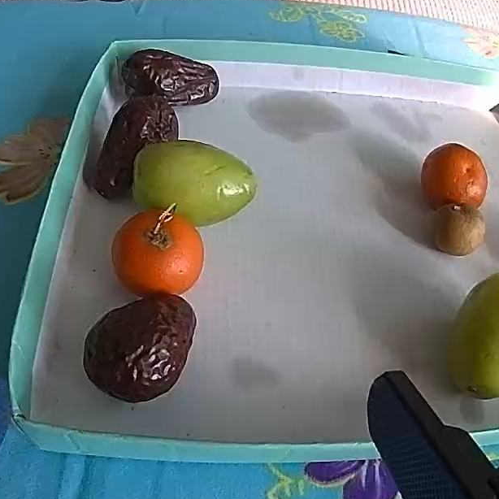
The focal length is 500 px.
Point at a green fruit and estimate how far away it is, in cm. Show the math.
Pixel: (197, 179)
Opposite edges: (134, 161), (250, 202)
Span in the image = sqrt((250 - 134)^2 + (202 - 161)^2) = 123 px
True span ≈ 5.2 cm
Distance = focal length * true span / span in the image = 500 * 5.2 / 123 = 21.1 cm
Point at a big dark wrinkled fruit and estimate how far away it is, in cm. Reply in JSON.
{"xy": [180, 80], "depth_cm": 26.9}
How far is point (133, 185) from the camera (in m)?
0.216
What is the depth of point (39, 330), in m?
0.177
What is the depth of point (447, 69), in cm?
28.2
